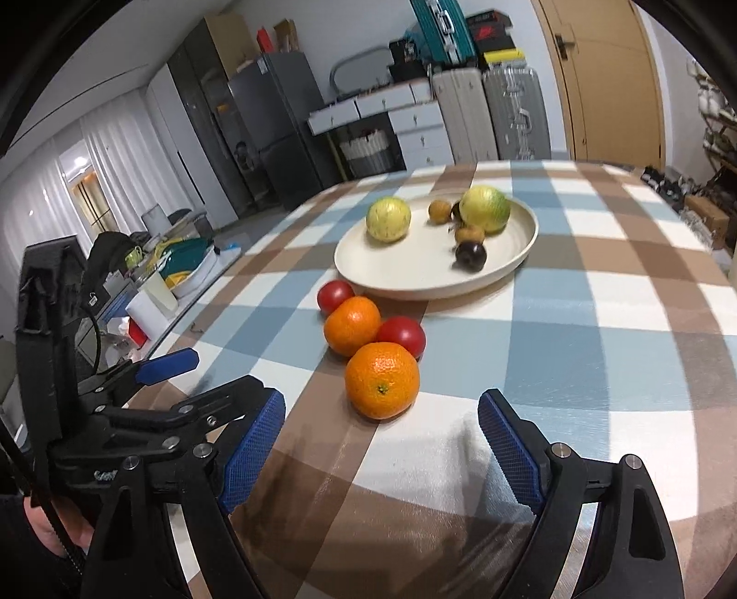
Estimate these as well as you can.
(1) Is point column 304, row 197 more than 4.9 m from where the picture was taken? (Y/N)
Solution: N.
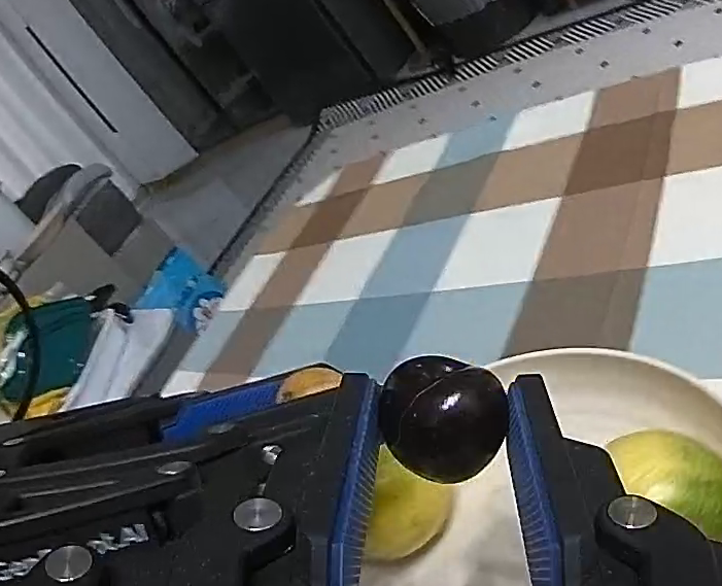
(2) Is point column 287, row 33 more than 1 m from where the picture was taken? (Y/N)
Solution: Y.
